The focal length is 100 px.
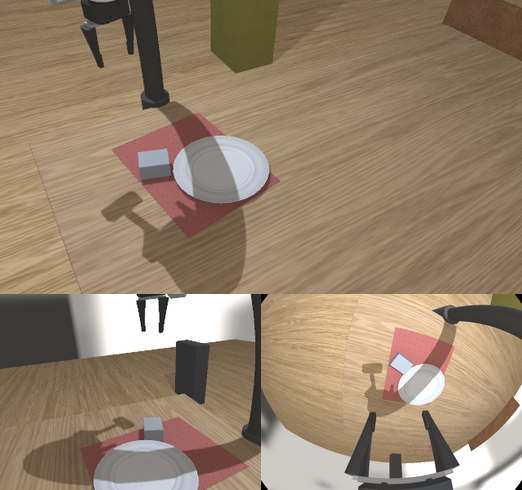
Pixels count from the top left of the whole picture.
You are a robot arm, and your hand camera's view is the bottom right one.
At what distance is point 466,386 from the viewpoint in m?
0.500

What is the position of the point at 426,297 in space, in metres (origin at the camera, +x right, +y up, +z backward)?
(0.360, 0.967, -0.615)

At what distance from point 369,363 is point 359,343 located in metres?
0.101

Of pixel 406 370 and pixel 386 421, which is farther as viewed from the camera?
pixel 386 421

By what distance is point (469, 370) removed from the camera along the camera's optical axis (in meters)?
0.434

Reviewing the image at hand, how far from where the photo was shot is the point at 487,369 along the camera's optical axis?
42.0cm

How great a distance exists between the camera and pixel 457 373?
0.450 metres

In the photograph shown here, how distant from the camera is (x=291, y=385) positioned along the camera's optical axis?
120.4cm

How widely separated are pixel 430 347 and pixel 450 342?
10.9 cm

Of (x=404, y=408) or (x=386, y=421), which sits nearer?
(x=404, y=408)

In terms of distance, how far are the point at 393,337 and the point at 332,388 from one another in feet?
4.246

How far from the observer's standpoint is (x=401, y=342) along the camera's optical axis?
1.213ft

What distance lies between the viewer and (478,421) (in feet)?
2.608

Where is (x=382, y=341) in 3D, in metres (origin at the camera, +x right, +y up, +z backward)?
(-0.038, 0.210, -0.367)

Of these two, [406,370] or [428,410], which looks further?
[428,410]

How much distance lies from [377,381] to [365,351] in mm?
157

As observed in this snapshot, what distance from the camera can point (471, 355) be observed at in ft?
1.251
